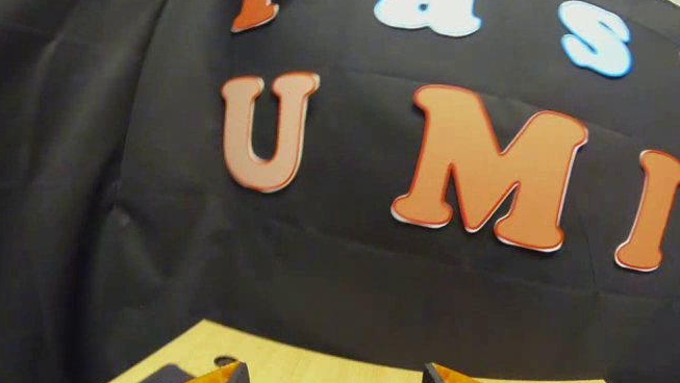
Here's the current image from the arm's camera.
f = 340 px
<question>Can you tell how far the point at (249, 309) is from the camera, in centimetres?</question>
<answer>83.5 centimetres</answer>
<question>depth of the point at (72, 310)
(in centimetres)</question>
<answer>65.2 centimetres</answer>
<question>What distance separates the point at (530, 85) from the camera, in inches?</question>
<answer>23.0 inches</answer>
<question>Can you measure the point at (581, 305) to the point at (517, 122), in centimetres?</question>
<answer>47.3 centimetres</answer>
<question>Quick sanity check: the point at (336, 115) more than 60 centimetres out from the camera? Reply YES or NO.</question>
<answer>YES</answer>
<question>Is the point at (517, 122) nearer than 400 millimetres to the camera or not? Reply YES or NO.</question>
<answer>NO</answer>
